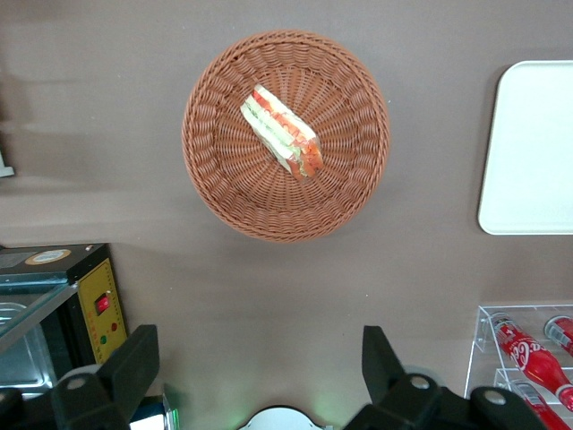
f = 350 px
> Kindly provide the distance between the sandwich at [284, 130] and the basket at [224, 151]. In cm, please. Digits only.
14.1
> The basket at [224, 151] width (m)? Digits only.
0.290
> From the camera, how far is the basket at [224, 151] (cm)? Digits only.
53.7
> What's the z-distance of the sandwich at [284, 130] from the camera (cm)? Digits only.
43.2
